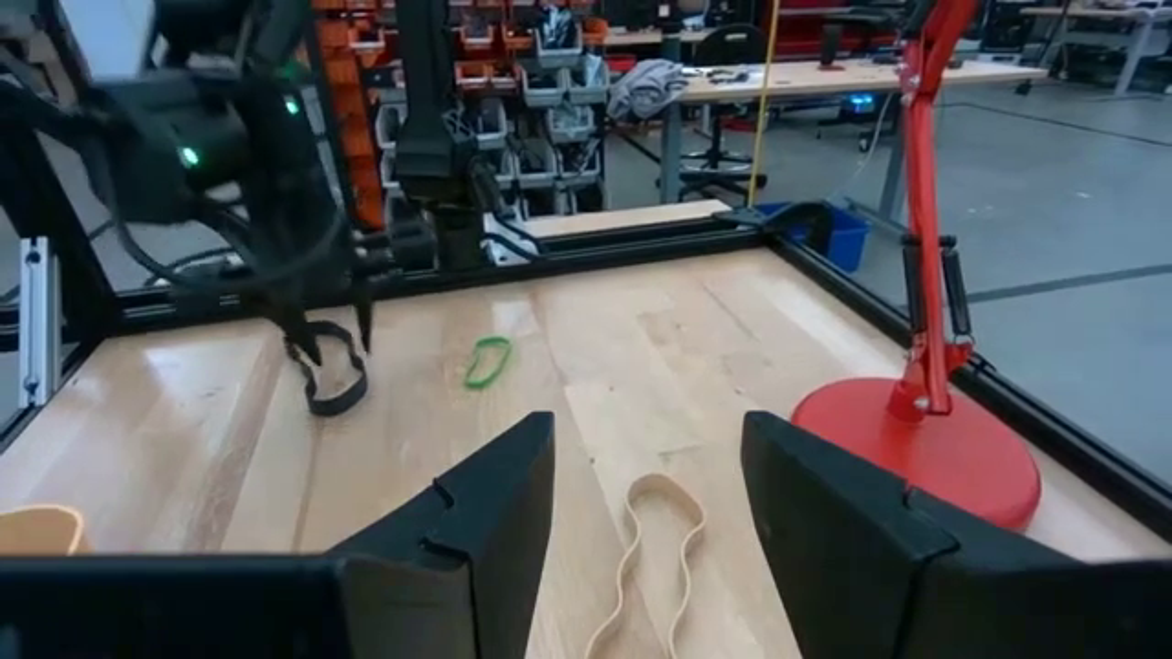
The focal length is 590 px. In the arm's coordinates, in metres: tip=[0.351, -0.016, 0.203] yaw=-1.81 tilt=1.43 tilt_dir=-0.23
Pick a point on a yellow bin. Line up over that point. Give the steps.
Yellow bin: at (43, 529)
Where the gripper would land: below the image
Gap right in the image ≈ -0.277 m
Gap up in the image ≈ 0.111 m
Image right, in the arm's axes = (cos(yaw), sin(yaw)) = (cos(-1.81), sin(-1.81)) = (-0.237, -0.972)
Image up, in the arm's axes = (-sin(yaw), cos(yaw)) = (0.972, -0.237)
Move = gap right * image right + gap up * image up = -0.277 * (-0.237, -0.972) + 0.111 * (0.972, -0.237) = (0.174, 0.243) m
Goal = tip + move = (0.351, -0.016) + (0.174, 0.243) = (0.525, 0.227) m
Distance to move = sqrt(0.174^2 + 0.243^2) = 0.299 m
Lined up to begin with (within 0.02 m)? 0.299 >= 0.02, so no
